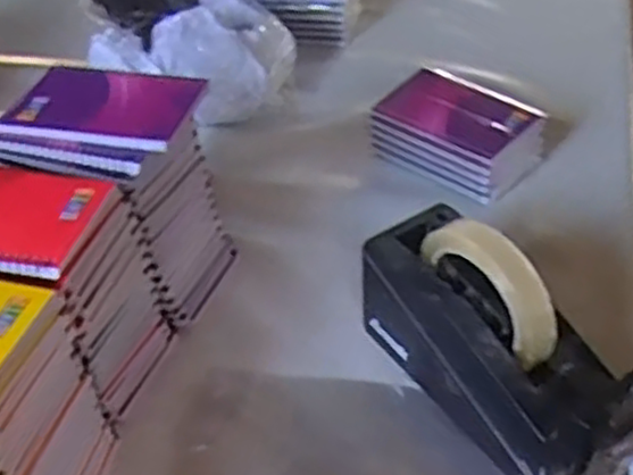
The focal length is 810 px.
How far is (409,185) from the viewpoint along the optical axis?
0.72 m

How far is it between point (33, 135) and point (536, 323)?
0.35 m

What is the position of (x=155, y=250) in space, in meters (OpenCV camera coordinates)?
(-0.114, 0.009, 0.569)

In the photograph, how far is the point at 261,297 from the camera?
64.4 cm

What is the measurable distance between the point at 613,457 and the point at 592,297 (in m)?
0.19

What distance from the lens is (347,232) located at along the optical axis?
0.69m

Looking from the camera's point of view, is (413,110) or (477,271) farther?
(413,110)

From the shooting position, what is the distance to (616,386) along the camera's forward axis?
1.507ft

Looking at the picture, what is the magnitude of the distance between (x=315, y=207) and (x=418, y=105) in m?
0.13

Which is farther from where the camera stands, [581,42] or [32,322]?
[581,42]

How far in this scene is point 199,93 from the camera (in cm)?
57.6

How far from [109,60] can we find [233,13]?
5.08 inches

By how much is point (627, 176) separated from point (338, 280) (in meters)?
0.30

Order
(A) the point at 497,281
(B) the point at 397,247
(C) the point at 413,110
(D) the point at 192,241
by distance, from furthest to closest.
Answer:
1. (C) the point at 413,110
2. (D) the point at 192,241
3. (B) the point at 397,247
4. (A) the point at 497,281

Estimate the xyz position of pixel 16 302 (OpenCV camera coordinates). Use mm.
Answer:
(-164, 36, 435)

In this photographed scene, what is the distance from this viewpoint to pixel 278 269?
67.0cm

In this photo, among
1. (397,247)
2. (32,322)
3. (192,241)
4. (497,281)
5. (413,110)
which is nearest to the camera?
(32,322)

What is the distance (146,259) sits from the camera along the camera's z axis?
1.816 feet

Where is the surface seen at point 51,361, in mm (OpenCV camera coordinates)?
(-148, 70, 448)

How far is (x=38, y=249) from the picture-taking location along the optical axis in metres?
0.47

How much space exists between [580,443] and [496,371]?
0.07 metres

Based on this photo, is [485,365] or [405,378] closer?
[485,365]

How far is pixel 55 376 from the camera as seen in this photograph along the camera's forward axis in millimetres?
453
